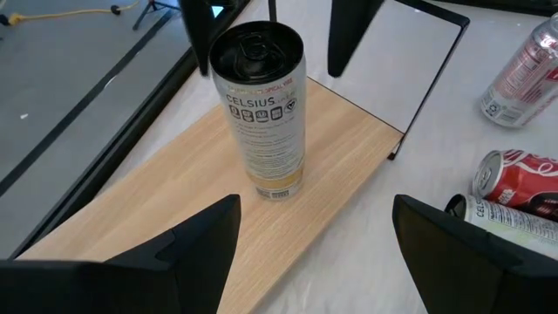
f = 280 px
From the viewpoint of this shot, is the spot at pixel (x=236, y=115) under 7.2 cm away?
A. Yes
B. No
B. No

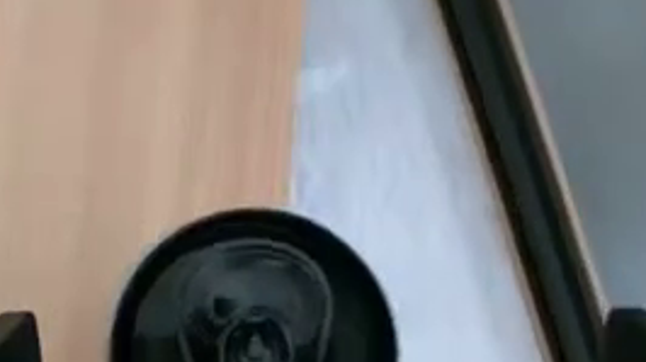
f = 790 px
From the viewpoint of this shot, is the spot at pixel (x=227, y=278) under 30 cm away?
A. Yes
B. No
A. Yes

